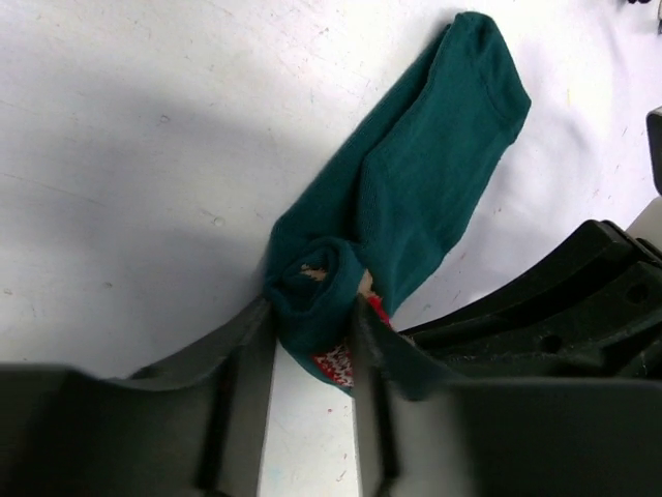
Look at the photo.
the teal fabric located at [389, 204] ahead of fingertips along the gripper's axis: 1.6 inches
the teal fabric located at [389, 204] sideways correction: 1.2 inches to the right
